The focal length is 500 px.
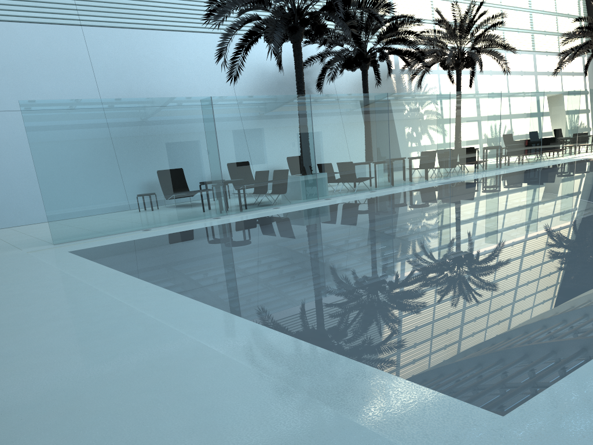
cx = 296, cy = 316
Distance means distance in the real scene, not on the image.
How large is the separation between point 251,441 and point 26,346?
2.62 metres

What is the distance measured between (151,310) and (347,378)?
8.16 feet

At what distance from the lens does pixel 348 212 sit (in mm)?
10840

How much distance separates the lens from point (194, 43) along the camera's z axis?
17984mm

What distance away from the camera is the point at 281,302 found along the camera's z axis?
473 centimetres

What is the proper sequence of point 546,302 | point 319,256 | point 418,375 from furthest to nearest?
point 319,256
point 546,302
point 418,375

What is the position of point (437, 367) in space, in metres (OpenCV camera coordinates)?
(0.86, 0.31, 3.08)

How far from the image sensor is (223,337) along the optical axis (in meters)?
3.90

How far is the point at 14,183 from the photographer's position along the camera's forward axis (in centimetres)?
1471

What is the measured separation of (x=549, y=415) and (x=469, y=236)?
4.93m

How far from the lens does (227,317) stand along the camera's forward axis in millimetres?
4443

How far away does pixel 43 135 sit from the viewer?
9491 mm

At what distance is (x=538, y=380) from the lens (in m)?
2.79

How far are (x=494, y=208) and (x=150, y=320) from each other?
725cm

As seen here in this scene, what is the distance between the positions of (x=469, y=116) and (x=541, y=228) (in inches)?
449

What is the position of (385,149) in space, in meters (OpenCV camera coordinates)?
(2.60, -4.88, 14.80)

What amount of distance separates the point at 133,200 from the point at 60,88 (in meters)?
7.54

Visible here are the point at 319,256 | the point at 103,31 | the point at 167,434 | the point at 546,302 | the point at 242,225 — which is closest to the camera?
the point at 167,434

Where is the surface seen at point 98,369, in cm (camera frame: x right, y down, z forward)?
(-135, 36, 344)

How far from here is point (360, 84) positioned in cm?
2241

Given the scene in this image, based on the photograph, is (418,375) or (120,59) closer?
(418,375)

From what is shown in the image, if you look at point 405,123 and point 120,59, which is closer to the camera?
point 405,123
